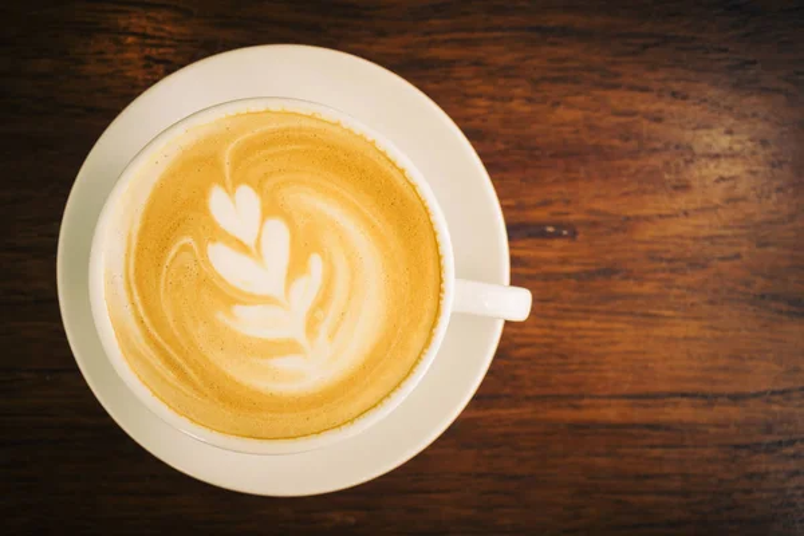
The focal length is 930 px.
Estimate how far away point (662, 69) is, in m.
0.351
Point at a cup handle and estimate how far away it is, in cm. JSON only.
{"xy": [492, 300], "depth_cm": 29.6}
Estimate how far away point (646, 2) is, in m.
0.348
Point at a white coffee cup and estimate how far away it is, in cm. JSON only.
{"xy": [134, 203], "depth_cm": 29.1}
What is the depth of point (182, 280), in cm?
29.4
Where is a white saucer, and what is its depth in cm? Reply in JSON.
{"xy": [416, 142], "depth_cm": 32.3}
